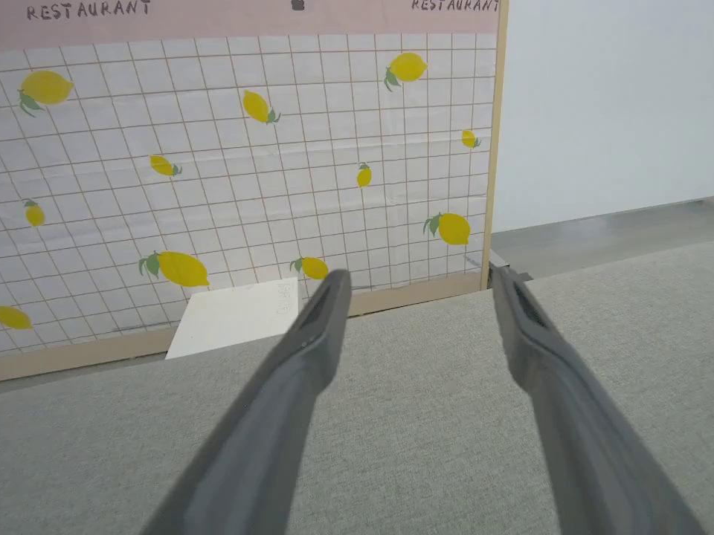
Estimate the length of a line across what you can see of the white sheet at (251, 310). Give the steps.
Actual size ≈ 23.0 cm
Edge pixels: (178, 327), (298, 300)
Size in the image = sqrt((298 - 178)^2 + (327 - 300)^2) = 123 px
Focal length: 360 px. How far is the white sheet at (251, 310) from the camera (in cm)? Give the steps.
Depth = focal length * actual size / size in the image = 360 * 23.0 / 123 = 67.3 cm
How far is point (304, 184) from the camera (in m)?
0.742
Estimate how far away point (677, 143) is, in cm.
120.5
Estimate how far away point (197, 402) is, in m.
0.262
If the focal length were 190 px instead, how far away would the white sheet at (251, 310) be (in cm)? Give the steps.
Depth = focal length * actual size / size in the image = 190 * 23.0 / 123 = 35.5 cm
